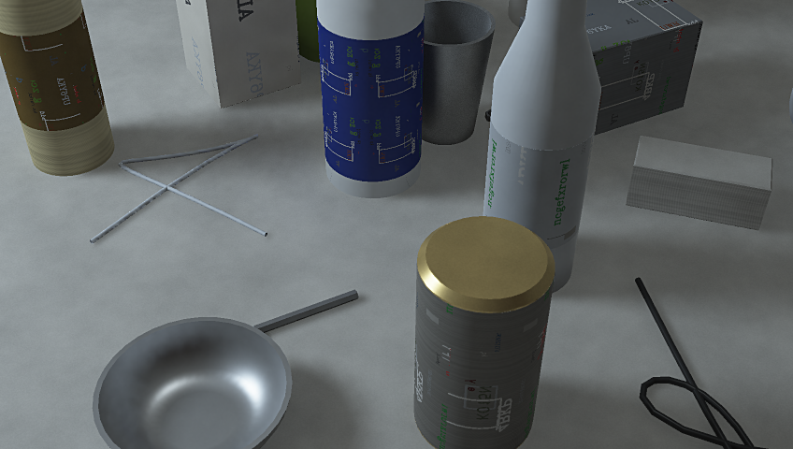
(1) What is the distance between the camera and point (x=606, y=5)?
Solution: About 29.2 in
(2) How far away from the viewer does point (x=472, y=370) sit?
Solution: About 18.6 in
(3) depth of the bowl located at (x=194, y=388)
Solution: About 21.9 in
